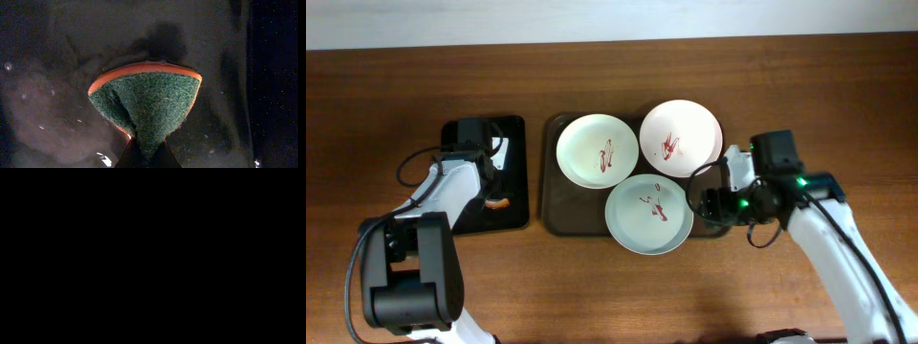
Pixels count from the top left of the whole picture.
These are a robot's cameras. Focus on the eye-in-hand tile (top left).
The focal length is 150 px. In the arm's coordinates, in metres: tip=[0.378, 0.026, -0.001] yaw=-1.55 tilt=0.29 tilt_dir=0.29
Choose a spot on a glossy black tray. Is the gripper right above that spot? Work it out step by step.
Glossy black tray: pixel (56, 56)
Where the gripper would land: (148, 135)
Gap right in the image ≈ -0.054 m
Gap up in the image ≈ 0.050 m
Image right, in the arm's axes = (cos(yaw), sin(yaw)) = (cos(-1.55), sin(-1.55)) = (0.021, -1.000)
Image up, in the arm's axes = (-sin(yaw), cos(yaw)) = (1.000, 0.021)
Move = gap right × image right + gap up × image up = -0.054 × (0.021, -1.000) + 0.050 × (1.000, 0.021) = (0.049, 0.055) m
Target = tip + move = (0.378, 0.026) + (0.049, 0.055) = (0.427, 0.081) m
Length of the move = √(0.049² + 0.055²) = 0.074 m
Lined up (within 0.02 m)? 0.074 ≥ 0.02, so no
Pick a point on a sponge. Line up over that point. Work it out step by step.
Sponge: pixel (149, 100)
Where the gripper would land: (148, 135)
Gap right in the image ≈ 0.002 m
Gap up in the image ≈ 0.028 m
Image right, in the arm's axes = (cos(yaw), sin(yaw)) = (cos(-1.55), sin(-1.55)) = (0.021, -1.000)
Image up, in the arm's axes = (-sin(yaw), cos(yaw)) = (1.000, 0.021)
Move = gap right × image right + gap up × image up = 0.002 × (0.021, -1.000) + 0.028 × (1.000, 0.021) = (0.028, -0.001) m
Target = tip + move = (0.378, 0.026) + (0.028, -0.001) = (0.406, 0.025) m
Length of the move = √(0.028² + (-0.001)²) = 0.028 m
Lined up to begin with (within 0.02 m)? 0.028 ≥ 0.02, so no
